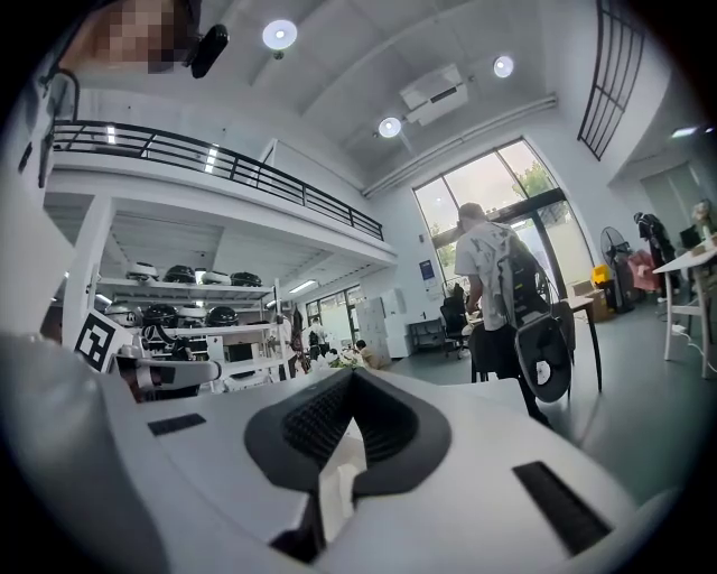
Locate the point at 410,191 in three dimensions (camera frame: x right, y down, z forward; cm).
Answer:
(146.9, -263.3, 427.9)

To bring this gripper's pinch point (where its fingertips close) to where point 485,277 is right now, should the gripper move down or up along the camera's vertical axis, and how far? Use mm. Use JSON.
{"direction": "up", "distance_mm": 97}

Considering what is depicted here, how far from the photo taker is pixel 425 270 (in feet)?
12.825

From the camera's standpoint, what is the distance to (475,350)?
1.069m

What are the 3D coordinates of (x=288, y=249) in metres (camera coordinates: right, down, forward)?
(-1.346, -0.694, 3.113)

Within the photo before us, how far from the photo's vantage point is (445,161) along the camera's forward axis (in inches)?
141.43

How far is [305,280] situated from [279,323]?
2.995 meters

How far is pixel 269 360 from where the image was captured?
1.735m

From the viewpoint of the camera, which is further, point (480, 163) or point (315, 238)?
point (480, 163)

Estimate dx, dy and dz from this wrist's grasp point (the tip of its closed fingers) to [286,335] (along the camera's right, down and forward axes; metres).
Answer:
(-0.883, 0.574, 1.861)

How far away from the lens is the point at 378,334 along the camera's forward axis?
13.679ft

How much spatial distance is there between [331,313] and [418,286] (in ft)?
10.356

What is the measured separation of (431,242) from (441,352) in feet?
8.330

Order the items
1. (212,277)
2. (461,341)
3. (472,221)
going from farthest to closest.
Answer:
(461,341) → (212,277) → (472,221)

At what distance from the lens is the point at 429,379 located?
7.046ft

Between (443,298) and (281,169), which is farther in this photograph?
(443,298)

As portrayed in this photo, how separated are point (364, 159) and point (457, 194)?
9.688 feet

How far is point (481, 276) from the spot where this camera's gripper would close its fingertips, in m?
1.027

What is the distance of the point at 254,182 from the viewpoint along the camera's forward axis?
2.256m

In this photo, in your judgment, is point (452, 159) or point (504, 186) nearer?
point (504, 186)

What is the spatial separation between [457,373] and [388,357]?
2072mm

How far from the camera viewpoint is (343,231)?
2.936m

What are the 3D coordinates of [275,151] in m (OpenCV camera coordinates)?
(-1.649, -2.653, 2.661)

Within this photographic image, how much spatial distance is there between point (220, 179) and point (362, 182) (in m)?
4.129

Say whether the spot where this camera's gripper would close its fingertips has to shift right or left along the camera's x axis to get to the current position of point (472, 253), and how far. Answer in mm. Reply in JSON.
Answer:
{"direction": "right", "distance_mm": 663}

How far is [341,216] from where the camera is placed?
363.0cm

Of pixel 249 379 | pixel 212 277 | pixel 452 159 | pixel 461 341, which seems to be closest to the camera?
pixel 212 277
